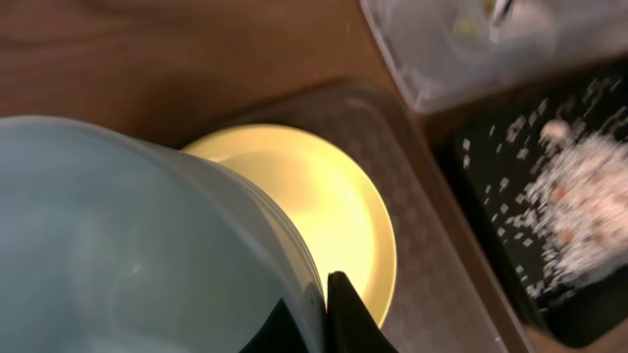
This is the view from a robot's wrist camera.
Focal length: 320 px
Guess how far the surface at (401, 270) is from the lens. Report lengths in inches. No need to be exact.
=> 10 inches
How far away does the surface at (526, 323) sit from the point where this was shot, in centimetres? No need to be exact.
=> 25 centimetres
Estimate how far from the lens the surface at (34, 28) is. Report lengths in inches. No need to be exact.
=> 10 inches
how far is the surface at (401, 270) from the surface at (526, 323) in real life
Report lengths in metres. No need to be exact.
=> 0.10 metres
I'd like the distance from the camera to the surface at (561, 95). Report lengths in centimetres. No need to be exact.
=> 32 centimetres
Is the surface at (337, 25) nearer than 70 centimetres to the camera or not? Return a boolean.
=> true
